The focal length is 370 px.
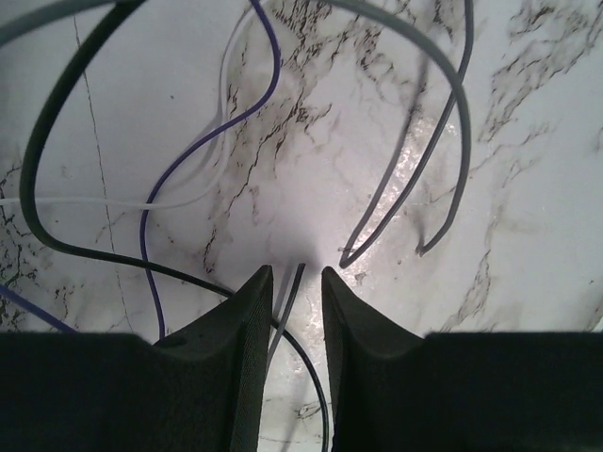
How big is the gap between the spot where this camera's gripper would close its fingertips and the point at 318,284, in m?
0.02

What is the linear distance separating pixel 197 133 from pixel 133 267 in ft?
0.19

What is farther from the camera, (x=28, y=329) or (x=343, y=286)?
(x=28, y=329)

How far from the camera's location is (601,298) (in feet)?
0.63

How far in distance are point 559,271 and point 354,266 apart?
107 millimetres

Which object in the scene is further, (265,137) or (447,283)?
(447,283)

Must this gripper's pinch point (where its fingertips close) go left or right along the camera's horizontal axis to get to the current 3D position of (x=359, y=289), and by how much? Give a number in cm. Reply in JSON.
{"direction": "right", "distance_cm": 3.2}

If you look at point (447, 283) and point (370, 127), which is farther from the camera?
point (447, 283)

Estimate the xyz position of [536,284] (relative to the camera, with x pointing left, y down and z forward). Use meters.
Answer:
(-0.117, 0.029, 0.182)

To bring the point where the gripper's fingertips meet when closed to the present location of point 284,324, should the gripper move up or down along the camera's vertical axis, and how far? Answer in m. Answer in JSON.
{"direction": "down", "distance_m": 0.024}

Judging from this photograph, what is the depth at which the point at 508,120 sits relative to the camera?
154 millimetres

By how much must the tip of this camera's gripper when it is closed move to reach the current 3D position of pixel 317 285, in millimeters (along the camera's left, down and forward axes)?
(-13, 8, 11)

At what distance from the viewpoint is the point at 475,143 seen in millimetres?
154

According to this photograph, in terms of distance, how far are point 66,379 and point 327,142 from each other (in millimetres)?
125

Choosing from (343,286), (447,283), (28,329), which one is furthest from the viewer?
(447,283)

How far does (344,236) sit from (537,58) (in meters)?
0.11

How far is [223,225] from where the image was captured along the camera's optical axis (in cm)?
14.6

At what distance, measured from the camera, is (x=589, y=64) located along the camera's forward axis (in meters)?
0.15

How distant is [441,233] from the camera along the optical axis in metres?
0.16

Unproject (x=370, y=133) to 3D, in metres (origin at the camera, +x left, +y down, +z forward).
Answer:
(-0.027, -0.037, 0.146)

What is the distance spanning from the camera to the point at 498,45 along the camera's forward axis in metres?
0.14

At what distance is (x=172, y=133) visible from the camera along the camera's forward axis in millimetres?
133

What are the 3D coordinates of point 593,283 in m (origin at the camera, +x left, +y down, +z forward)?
(-0.150, 0.029, 0.188)

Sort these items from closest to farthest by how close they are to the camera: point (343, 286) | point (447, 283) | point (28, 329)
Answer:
point (343, 286)
point (28, 329)
point (447, 283)

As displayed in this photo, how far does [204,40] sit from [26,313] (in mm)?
123

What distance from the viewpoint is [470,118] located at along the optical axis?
5.94 inches

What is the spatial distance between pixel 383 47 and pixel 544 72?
71 millimetres
